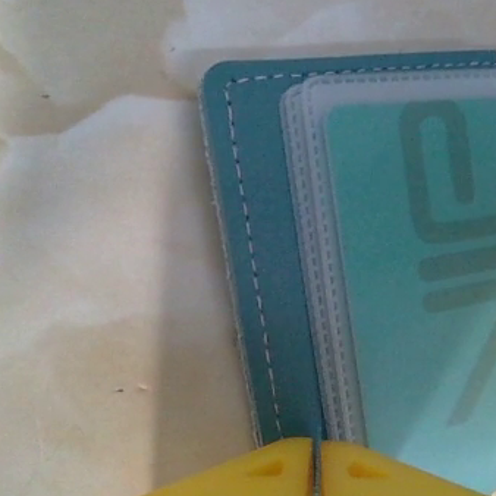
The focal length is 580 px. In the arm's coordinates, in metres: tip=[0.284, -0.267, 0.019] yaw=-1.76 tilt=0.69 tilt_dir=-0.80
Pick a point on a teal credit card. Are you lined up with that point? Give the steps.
Teal credit card: pixel (462, 201)
Going straight down, the gripper lands at: (303, 461)
Gap right in the picture ≈ 0.024 m
Gap up in the picture ≈ 0.044 m
Picture right, in the arm's axes = (cos(yaw), sin(yaw)) = (cos(-1.76), sin(-1.76)) = (-0.188, -0.982)
Picture up, in the arm's axes = (-sin(yaw), cos(yaw)) = (0.982, -0.188)
Move = gap right * picture right + gap up * picture up = 0.024 * (-0.188, -0.982) + 0.044 * (0.982, -0.188) = (0.039, -0.032) m
Goal = tip + move = (0.284, -0.267) + (0.039, -0.032) = (0.323, -0.299) m
Length of the move = sqrt(0.039^2 + (-0.032)^2) = 0.050 m
Lined up (within 0.02 m)? 0.050 >= 0.02, so no
